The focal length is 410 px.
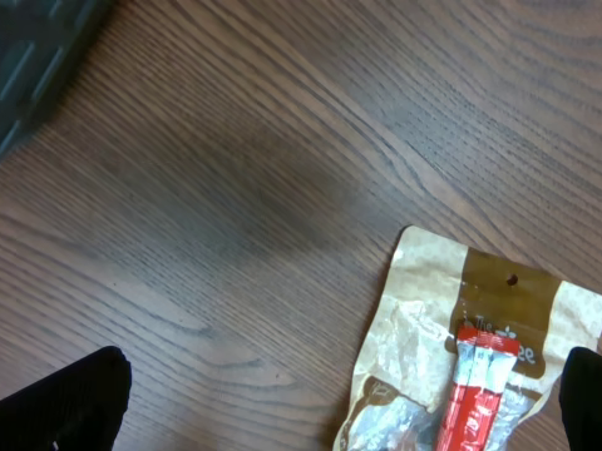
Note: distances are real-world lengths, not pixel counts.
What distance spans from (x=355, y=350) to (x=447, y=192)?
0.12 metres

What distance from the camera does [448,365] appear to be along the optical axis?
23.8 centimetres

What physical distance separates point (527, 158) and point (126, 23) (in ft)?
0.76

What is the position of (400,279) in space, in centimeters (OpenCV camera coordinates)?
(6.1, 3.3, 24.4)

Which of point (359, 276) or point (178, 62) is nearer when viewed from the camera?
point (178, 62)

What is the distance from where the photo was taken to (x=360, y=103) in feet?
0.73

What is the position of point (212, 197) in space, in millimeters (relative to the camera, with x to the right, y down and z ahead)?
(-50, -16, 238)

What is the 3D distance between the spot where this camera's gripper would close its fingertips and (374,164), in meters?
0.16

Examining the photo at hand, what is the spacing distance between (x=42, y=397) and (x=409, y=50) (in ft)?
0.70

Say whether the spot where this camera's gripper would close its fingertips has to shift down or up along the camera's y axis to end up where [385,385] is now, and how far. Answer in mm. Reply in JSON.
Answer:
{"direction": "down", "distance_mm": 69}

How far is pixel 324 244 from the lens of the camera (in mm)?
244

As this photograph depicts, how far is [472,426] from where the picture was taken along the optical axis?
23.1 centimetres

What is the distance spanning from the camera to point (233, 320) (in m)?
0.26

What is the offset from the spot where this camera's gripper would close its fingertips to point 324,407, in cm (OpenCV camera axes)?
(0.8, 9.0, 18.0)

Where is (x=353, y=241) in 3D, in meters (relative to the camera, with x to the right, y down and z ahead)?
(0.032, 0.009, 0.243)

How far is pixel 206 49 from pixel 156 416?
23.3 centimetres

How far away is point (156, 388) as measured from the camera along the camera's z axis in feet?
0.90

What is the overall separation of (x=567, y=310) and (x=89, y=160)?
303mm

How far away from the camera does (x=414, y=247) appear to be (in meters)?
0.24

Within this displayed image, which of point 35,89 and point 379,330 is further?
point 379,330

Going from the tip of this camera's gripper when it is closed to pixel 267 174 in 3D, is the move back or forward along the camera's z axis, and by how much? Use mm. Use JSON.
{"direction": "forward", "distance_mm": 139}

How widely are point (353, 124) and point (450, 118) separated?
0.183 feet

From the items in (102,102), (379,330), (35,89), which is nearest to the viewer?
(35,89)

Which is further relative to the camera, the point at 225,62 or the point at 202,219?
the point at 202,219

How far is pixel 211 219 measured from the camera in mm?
242

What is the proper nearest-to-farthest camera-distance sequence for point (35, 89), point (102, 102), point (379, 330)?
point (35, 89)
point (102, 102)
point (379, 330)

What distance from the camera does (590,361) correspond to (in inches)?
3.06
